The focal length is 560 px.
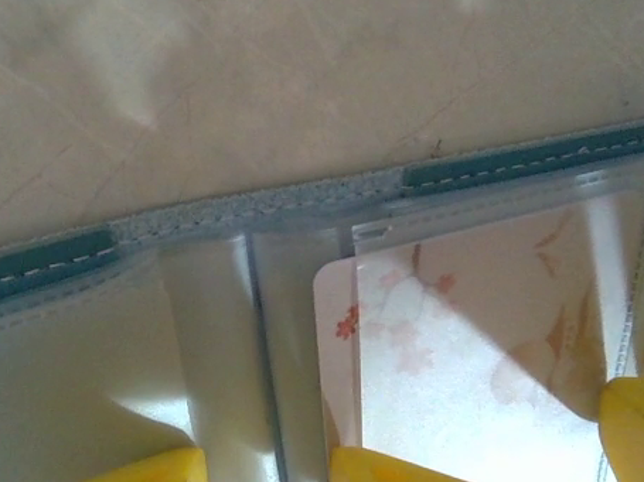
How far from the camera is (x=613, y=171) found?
0.300 feet

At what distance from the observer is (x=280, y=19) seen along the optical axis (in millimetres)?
72

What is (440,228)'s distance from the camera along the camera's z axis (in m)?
0.082

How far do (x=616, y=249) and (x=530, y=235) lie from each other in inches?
0.72

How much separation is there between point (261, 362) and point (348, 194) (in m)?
0.028

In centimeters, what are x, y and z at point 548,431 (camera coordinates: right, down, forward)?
(4.1, 3.5, 10.5)

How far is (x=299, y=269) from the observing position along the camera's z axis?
0.075 metres

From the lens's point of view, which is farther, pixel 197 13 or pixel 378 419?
pixel 378 419

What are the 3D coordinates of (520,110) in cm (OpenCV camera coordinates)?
(3.0, -2.0, 8.9)

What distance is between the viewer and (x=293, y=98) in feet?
0.251

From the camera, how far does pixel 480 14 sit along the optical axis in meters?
0.082

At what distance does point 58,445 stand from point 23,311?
0.070 ft

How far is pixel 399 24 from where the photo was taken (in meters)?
0.078

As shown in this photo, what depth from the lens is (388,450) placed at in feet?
0.304

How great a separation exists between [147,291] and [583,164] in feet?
0.230

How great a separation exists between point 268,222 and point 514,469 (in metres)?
0.069

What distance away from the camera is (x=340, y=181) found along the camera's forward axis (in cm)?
8.2

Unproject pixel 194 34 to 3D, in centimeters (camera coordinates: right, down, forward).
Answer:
(-1.6, -2.6, 6.9)

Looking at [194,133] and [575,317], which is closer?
[194,133]
